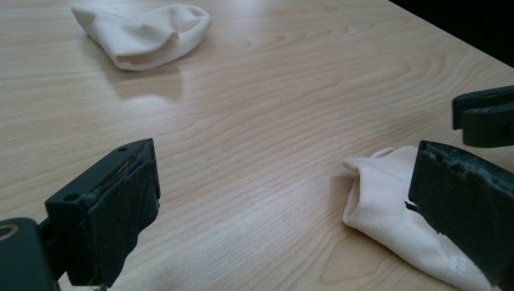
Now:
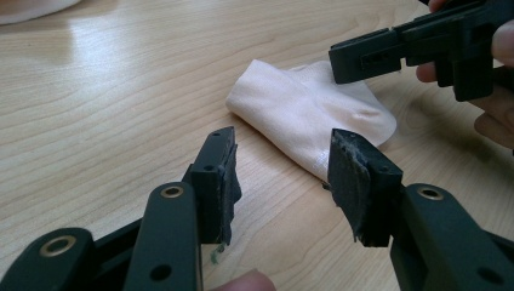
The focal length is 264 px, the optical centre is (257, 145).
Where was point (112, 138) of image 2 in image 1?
[223, 161]
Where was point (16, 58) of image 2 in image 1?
[152, 96]
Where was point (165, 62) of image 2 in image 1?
[254, 101]
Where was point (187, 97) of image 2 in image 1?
[274, 131]
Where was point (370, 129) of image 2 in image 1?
hidden
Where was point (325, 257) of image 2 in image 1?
[395, 272]
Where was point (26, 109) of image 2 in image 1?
[163, 135]
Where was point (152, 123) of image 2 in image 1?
[250, 150]
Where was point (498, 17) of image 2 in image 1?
out of view
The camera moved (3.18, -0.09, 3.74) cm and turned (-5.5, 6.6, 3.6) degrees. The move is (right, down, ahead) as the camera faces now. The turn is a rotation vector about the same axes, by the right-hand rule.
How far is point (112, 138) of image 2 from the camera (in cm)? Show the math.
Same point in image 1: (223, 161)
Lens distortion: small
Corrected for the turn = (223, 161) rotated by (5.5, -6.6, -3.6) degrees = (192, 139)
Parallax in x = 192 - 112 = 80 px
Pixels from centre = 192 - 257 = -65 px
Depth = (focal length × move right - pixels from centre × move ahead) / parallax = (264 × 3.18 - (-65) × 3.74) / 80 = (839.52 - (-243.1)) / 80 = 1082.62 / 80 = 13.5 cm
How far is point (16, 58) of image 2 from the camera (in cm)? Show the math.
Same point in image 1: (152, 96)
Lens distortion: small
Corrected for the turn = (152, 96) rotated by (5.5, -6.6, -3.6) degrees = (108, 74)
Parallax in x = 108 - 16 = 92 px
Pixels from centre = 108 - 257 = -149 px
Depth = (focal length × move right - pixels from centre × move ahead) / parallax = (264 × 3.18 - (-149) × 3.74) / 92 = (839.52 - (-557.26)) / 92 = 1396.78 / 92 = 15.2 cm
